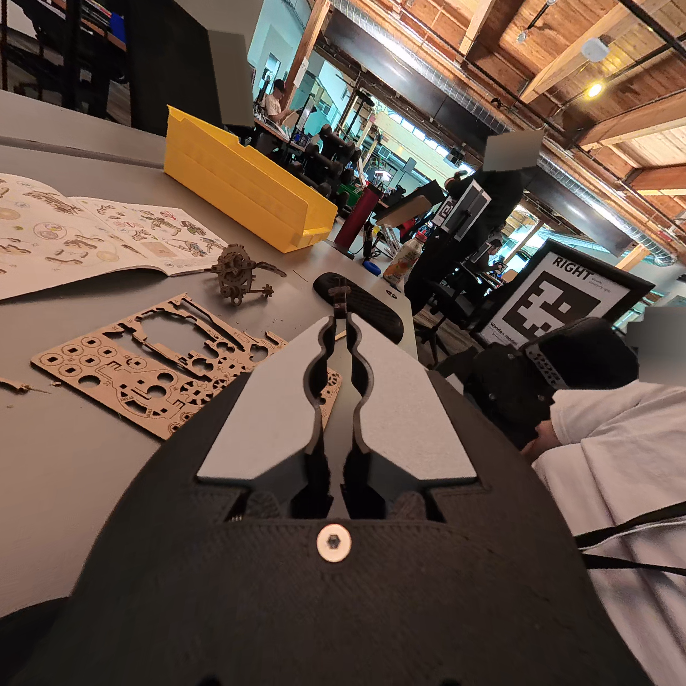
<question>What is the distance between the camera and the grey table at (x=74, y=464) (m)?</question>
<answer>0.144 m</answer>
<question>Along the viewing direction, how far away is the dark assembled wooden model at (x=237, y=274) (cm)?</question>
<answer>31.9 cm</answer>
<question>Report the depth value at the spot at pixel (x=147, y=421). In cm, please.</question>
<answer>17.6 cm</answer>
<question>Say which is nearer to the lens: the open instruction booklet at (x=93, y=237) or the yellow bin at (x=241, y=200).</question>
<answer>the open instruction booklet</answer>
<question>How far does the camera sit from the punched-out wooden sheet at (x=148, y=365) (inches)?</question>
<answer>8.1 in</answer>
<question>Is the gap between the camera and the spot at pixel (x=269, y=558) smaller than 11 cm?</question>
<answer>yes</answer>
